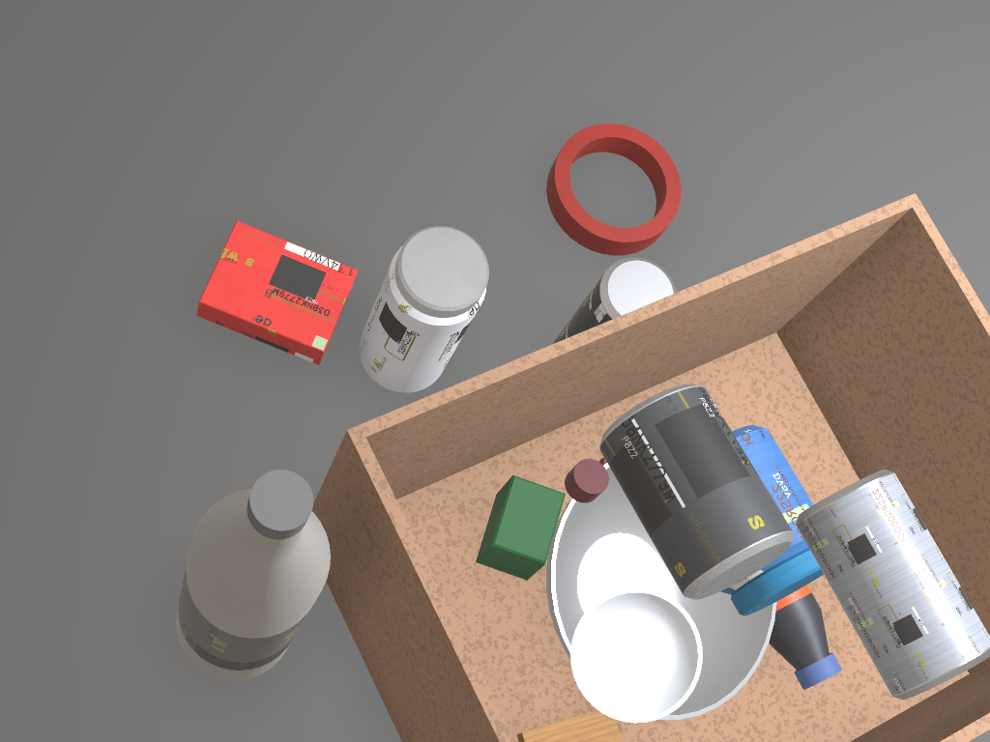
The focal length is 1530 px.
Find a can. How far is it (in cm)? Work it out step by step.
Pixel: (695, 491)
Opposite edges: (641, 402), (746, 577)
Span in the image = √((746 − 641)² + (577 − 402)²) = 204 px
Actual span ≈ 12.0 cm
Distance from the camera = focal length × actual span ÷ span in the image = 1530 × 12.0 ÷ 204 = 90.0 cm
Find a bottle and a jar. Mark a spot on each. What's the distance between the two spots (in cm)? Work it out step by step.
Bottle: pixel (251, 577), depth ≈ 78.5 cm
Jar: pixel (423, 308), depth ≈ 94.3 cm
Offset across the image ≈ 16.5 cm
Depth offset = 94.3 − 78.5 = 15.8 cm
Distance = √(offset across the image² + depth offset²) = √(16.5² + 15.8²) = 22.8 cm
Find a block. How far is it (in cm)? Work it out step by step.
Pixel: (520, 527)
Opposite edges: (507, 572), (534, 483)
Span in the image = √((534 − 507)² + (572 − 483)²) = 93 px
Actual span ≈ 6.5 cm
Distance from the camera = focal length × actual span ÷ span in the image = 1530 × 6.5 ÷ 93 = 106.9 cm
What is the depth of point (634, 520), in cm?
105.4
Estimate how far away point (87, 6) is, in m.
1.127
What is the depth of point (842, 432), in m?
1.132
